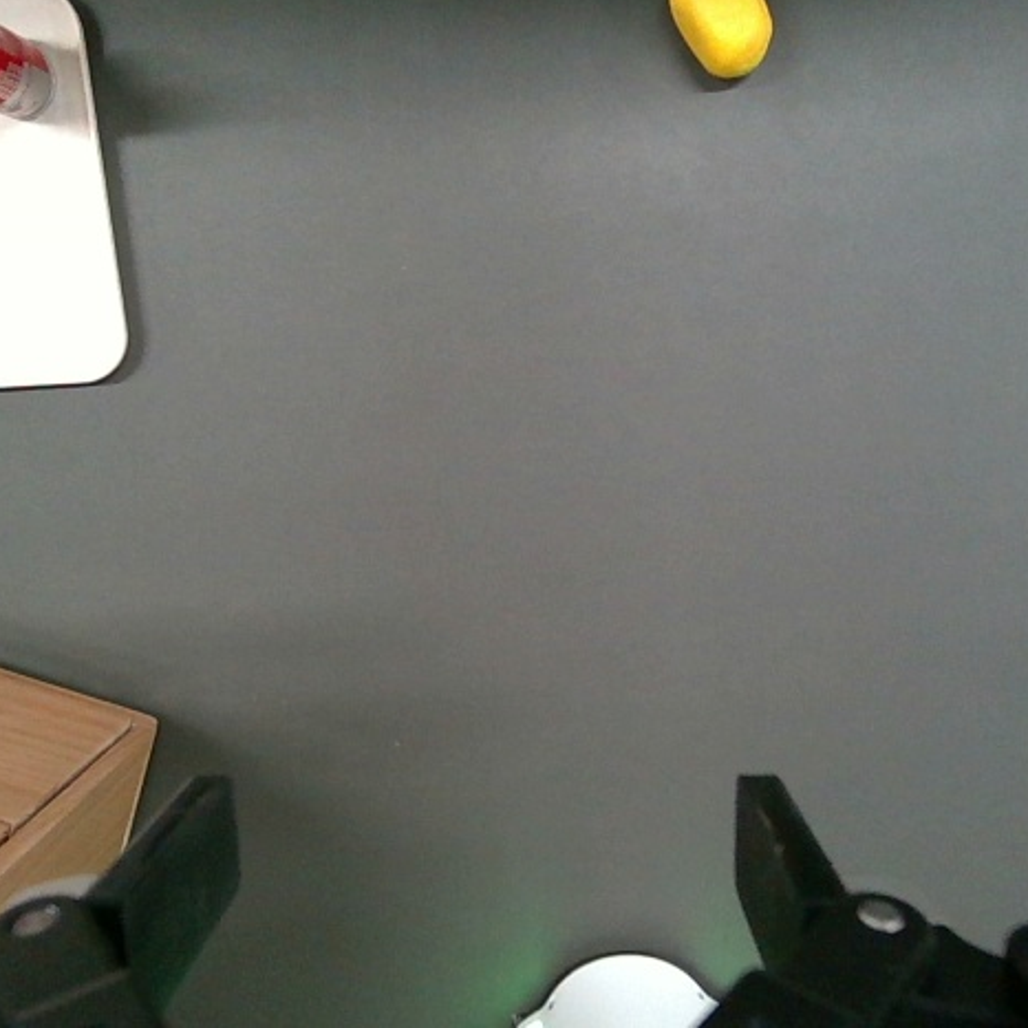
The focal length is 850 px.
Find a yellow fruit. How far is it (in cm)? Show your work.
Position in the image: (720, 3)
Endpoints: (676, 24), (771, 24)
Apparent span = 771 - 676 = 95 px
Real span ~ 6.1 cm
Distance from the camera = focal length * real span / apparent span = 850 * 6.1 / 95 = 54.6 cm
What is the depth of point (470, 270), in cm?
60.7
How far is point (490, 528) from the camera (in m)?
0.643
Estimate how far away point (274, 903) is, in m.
0.703
